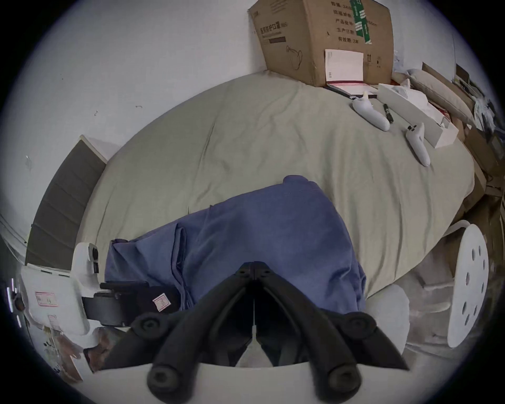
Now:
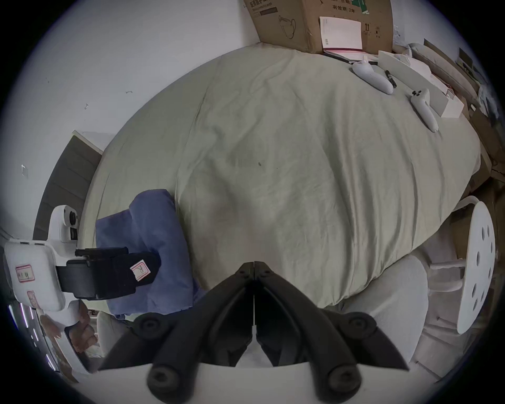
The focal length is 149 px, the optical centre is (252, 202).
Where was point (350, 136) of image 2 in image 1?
[345, 180]
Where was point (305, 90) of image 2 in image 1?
[307, 130]
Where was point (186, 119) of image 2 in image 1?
[195, 147]
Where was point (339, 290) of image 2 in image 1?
hidden
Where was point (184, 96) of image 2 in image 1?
[193, 122]
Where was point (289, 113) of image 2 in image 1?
[292, 155]
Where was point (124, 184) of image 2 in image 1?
[130, 202]
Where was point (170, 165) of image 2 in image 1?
[179, 193]
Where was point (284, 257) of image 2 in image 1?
hidden
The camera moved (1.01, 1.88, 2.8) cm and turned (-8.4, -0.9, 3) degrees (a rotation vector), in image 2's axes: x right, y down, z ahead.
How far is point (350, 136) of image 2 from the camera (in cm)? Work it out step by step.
Same point in image 1: (345, 180)
Lens distortion: too large to triangulate
Depth by eye ~ 16.4 cm
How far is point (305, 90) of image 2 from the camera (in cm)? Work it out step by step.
Same point in image 1: (307, 130)
Lens distortion: too large to triangulate
Depth by eye ~ 22.9 cm
